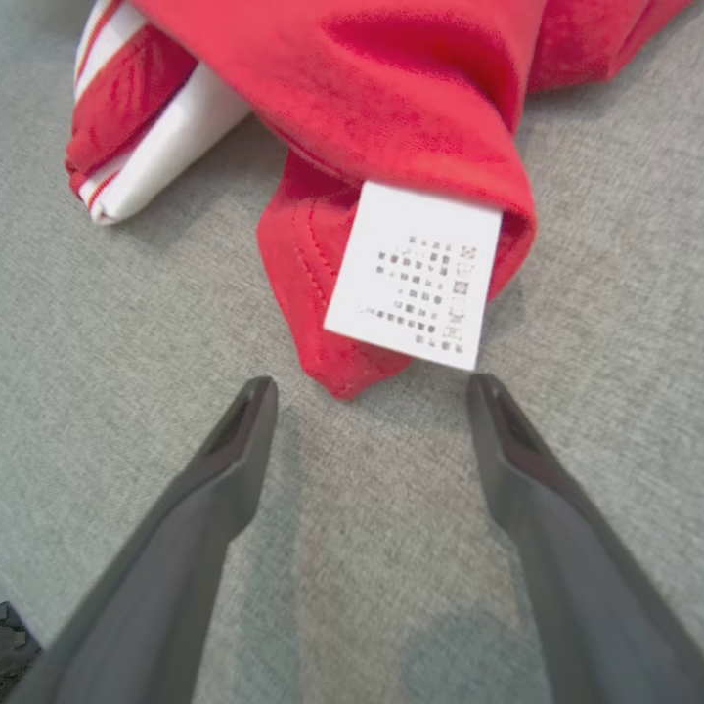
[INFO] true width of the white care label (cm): 2.7
